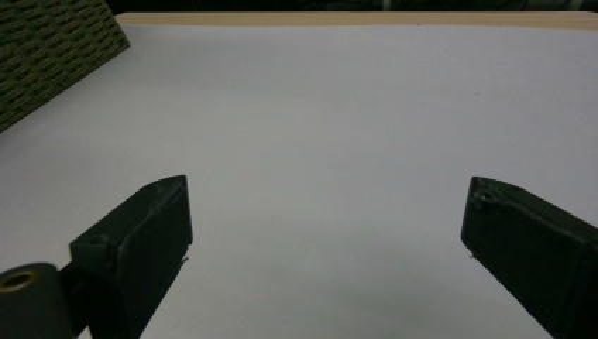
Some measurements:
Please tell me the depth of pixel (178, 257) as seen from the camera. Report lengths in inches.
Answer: roughly 3.2 inches
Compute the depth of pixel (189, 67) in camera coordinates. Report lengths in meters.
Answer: roughly 0.353 meters
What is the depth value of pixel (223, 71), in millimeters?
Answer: roughly 333 millimeters
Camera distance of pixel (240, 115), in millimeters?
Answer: roughly 274 millimeters
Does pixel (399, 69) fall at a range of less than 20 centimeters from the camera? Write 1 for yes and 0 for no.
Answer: 0
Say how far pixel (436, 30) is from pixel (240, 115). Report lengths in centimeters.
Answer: roughly 22.6 centimeters
